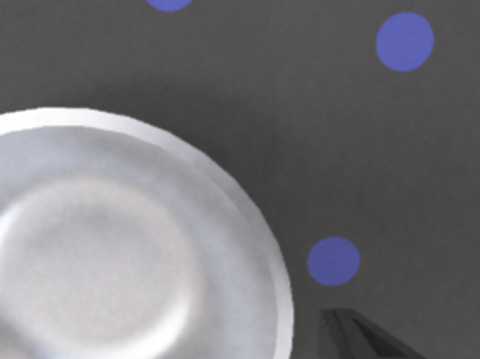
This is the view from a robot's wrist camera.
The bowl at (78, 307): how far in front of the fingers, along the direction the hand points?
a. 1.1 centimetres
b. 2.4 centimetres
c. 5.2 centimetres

b. 2.4 centimetres

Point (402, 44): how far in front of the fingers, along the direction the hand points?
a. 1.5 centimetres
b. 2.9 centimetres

b. 2.9 centimetres

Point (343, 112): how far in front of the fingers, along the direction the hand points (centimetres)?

2.9 centimetres

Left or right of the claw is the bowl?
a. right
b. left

b. left

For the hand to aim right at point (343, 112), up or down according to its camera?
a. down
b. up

b. up

